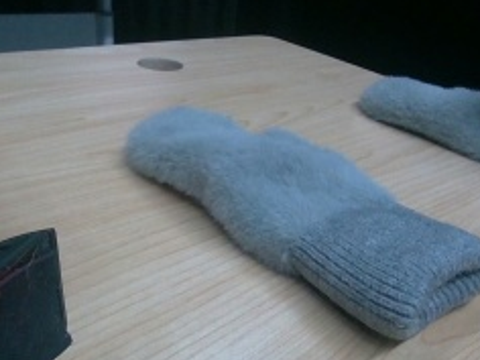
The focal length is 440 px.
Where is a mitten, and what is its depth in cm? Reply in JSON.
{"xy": [399, 267], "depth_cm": 18.2}
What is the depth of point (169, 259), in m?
0.216
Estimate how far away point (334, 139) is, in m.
0.367
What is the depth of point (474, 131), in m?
0.362
